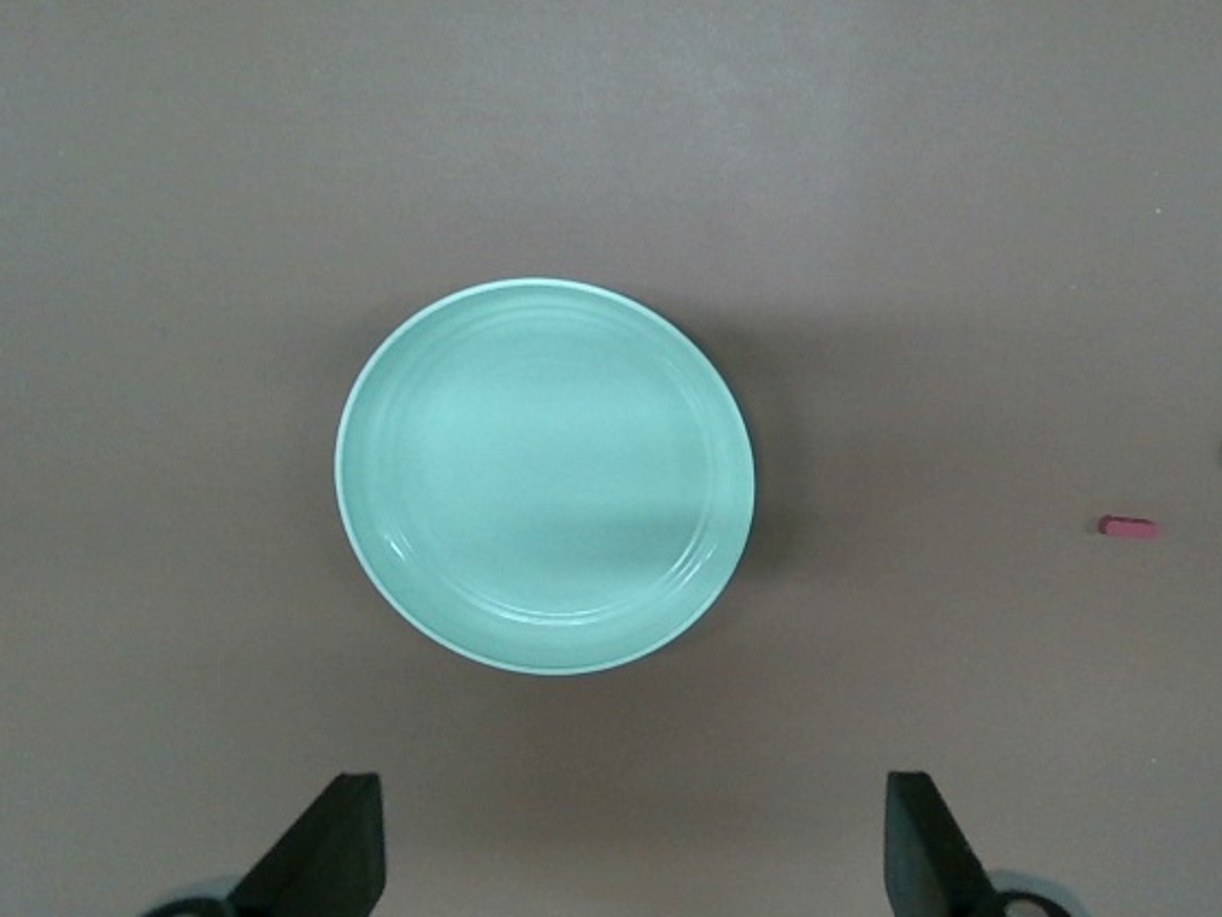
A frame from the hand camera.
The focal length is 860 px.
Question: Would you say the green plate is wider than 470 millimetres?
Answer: no

